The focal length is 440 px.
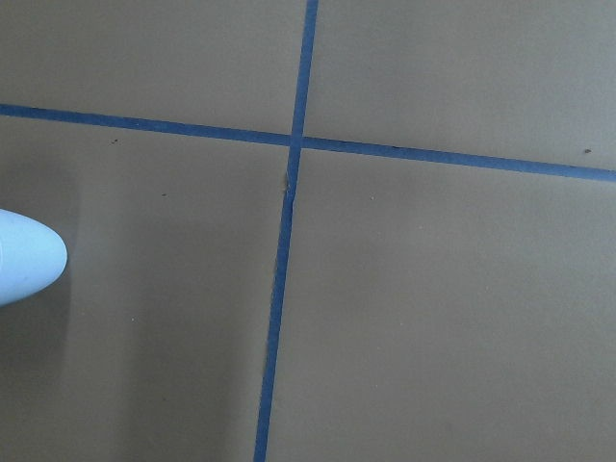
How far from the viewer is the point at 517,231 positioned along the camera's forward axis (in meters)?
0.394

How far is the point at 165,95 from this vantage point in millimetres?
395

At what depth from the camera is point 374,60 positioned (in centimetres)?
40.0

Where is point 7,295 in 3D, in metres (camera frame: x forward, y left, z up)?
(0.310, 0.211, -0.046)

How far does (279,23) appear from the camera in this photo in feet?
1.312

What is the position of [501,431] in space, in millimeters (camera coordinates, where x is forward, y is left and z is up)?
(385, -167, -175)

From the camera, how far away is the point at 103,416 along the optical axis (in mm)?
381

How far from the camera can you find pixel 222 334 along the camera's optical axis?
386 mm

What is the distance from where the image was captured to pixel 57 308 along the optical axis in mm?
385

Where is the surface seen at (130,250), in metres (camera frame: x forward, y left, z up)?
(0.388, 0.156, -0.018)

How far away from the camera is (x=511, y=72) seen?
401 millimetres

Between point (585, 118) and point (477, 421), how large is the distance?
286 millimetres

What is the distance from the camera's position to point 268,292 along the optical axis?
0.388 metres

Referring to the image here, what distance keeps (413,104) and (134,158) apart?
0.252 metres

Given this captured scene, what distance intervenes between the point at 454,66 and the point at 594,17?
138 mm

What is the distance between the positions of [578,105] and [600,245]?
0.128 metres

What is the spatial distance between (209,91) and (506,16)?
27.8 centimetres

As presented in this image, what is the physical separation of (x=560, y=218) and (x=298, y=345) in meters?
0.258
